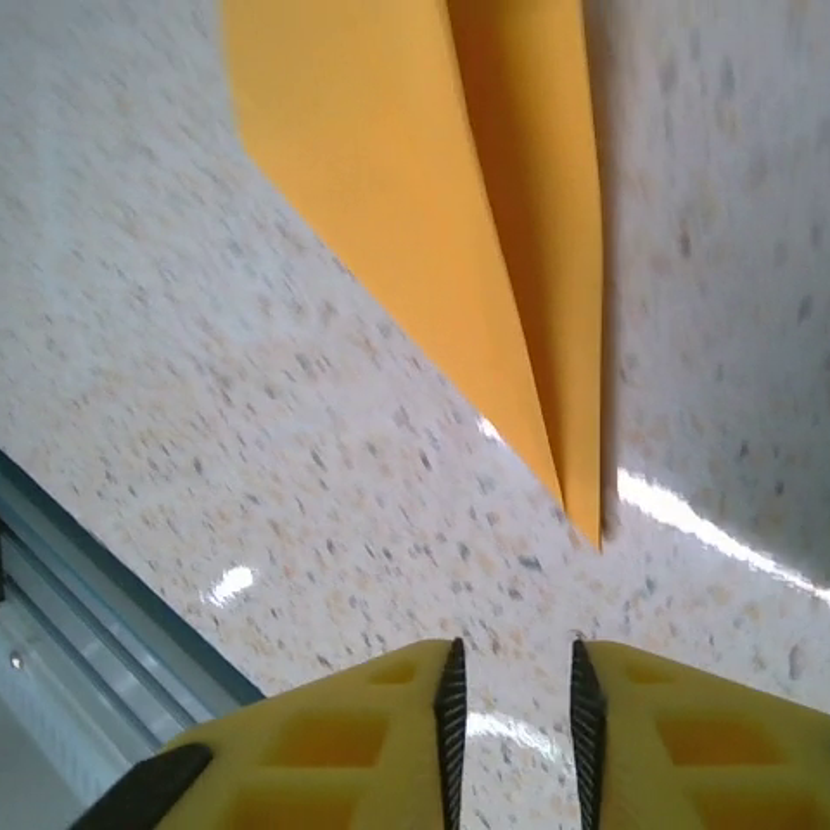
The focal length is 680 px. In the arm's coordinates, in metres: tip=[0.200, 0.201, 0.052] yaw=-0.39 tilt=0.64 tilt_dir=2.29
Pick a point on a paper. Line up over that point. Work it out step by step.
Paper: at (424, 130)
Where the gripper would land: (647, 566)
Gap right in the image ≈ -0.049 m
Gap up in the image ≈ 0.084 m
Image right, in the arm's axes = (cos(yaw), sin(yaw)) = (cos(-0.39), sin(-0.39)) = (0.925, -0.380)
Image up, in the arm's axes = (-sin(yaw), cos(yaw)) = (0.380, 0.925)
Move = gap right × image right + gap up × image up = -0.049 × (0.925, -0.380) + 0.084 × (0.380, 0.925) = (-0.013, 0.096) m
Goal = tip + move = (0.200, 0.201) + (-0.013, 0.096) = (0.187, 0.297) m
Distance to move = √((-0.013)² + 0.096²) = 0.097 m
Lined up to begin with (within 0.02 m)? 0.097 ≥ 0.02, so no
